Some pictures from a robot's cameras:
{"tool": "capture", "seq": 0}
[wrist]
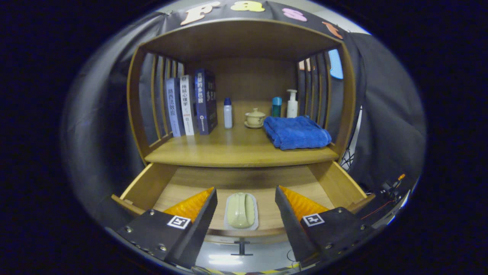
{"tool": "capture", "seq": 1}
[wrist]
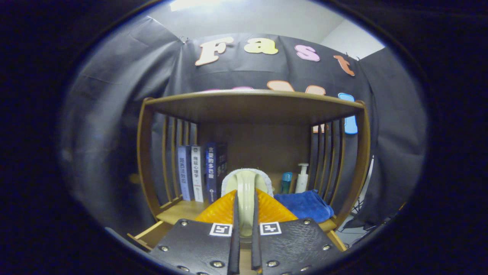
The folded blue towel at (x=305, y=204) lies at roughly 31.9 centimeters from the camera.
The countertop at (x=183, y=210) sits 32.7 centimeters from the camera.
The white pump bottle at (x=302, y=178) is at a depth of 45.2 centimeters.
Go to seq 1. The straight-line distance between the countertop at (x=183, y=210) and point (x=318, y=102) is 53.3 centimeters.
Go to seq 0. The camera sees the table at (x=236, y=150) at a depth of 31.0 centimeters.
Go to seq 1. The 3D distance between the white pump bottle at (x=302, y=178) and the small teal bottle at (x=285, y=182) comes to 7.5 centimeters.
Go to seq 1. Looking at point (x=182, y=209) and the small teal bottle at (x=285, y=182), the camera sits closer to point (x=182, y=209).
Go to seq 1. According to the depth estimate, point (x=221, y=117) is 42.4 centimeters from the camera.
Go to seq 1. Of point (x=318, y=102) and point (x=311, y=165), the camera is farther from point (x=311, y=165).
